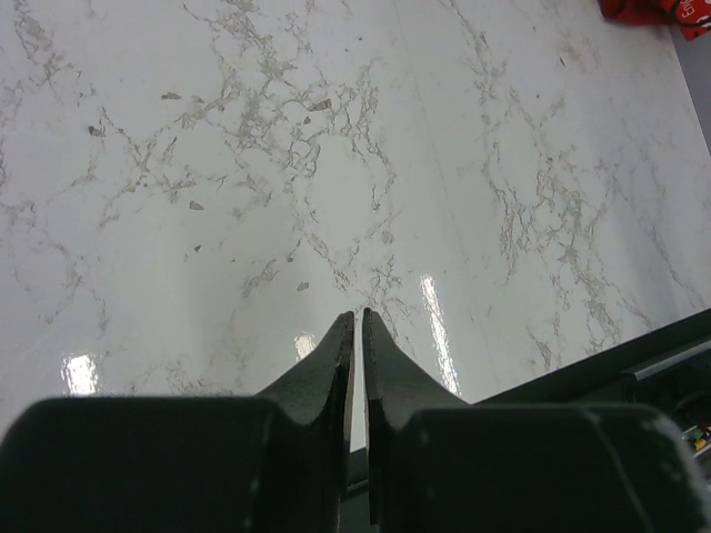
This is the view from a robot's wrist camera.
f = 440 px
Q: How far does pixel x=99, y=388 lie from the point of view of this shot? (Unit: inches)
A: 11.3 inches.
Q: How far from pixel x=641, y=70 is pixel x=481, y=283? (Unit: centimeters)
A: 46.0 centimeters.
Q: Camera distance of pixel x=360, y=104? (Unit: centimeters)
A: 41.3 centimeters.
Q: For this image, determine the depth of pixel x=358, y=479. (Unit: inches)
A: 4.2 inches.
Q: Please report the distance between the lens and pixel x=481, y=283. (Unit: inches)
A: 17.1 inches.
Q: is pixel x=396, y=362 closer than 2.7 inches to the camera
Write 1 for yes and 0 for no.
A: 0
